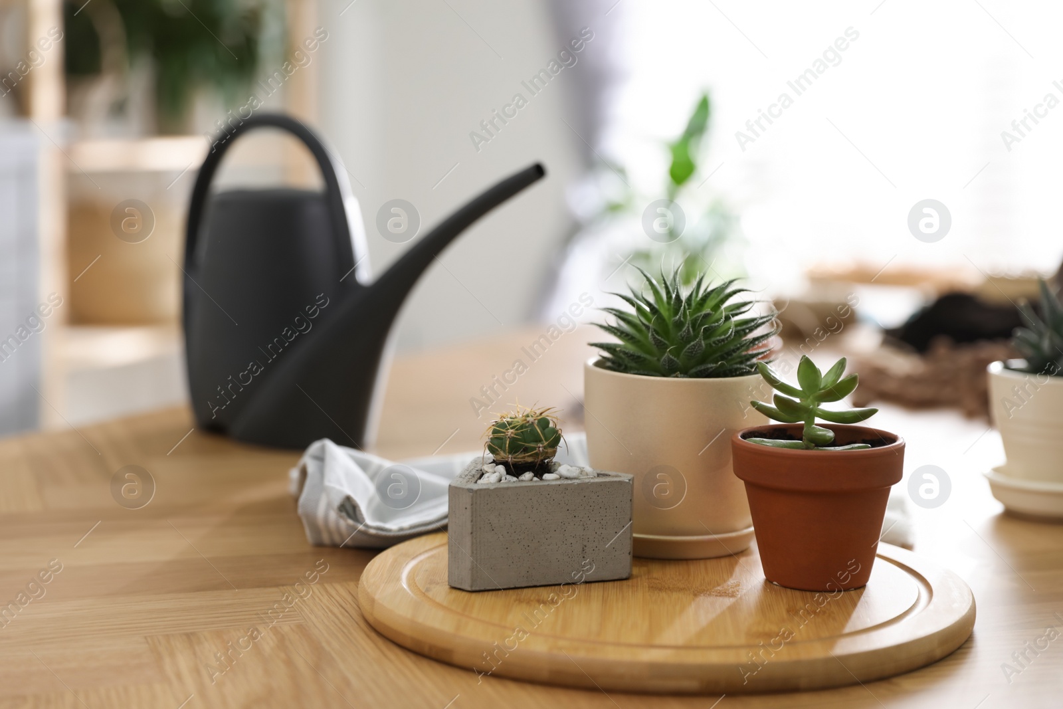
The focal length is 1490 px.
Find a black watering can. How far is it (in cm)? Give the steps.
Pixel: (295, 302)
Edge pixels: (232, 436), (343, 171)
Size in the image = √((343 − 232)² + (436 − 171)²) = 287 px
Real size ≈ 21.6 cm
Depth = focal length × real size ÷ size in the image = 1490 × 21.6 ÷ 287 = 112.1 cm
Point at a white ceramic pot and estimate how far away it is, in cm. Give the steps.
Pixel: (675, 456)
Edge pixels: (594, 358), (722, 554)
Size in the image = √((722 − 594)² + (554 − 358)²) = 234 px
Real size ≈ 12.9 cm
Depth = focal length × real size ÷ size in the image = 1490 × 12.9 ÷ 234 = 82.1 cm
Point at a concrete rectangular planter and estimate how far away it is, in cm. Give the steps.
Pixel: (539, 531)
Edge pixels: (450, 536), (630, 525)
Size in the image = √((630 − 450)² + (536 − 525)²) = 180 px
Real size ≈ 9.3 cm
Depth = focal length × real size ÷ size in the image = 1490 × 9.3 ÷ 180 = 77.0 cm
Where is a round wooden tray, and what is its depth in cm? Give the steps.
Pixel: (674, 623)
Edge pixels: (368, 618), (972, 627)
Size in the image = √((972 − 368)² + (627 − 618)²) = 604 px
Real size ≈ 29.6 cm
Depth = focal length × real size ÷ size in the image = 1490 × 29.6 ÷ 604 = 73.0 cm
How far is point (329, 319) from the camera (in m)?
1.086
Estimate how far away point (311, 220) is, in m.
1.128
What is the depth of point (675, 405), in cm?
81.8
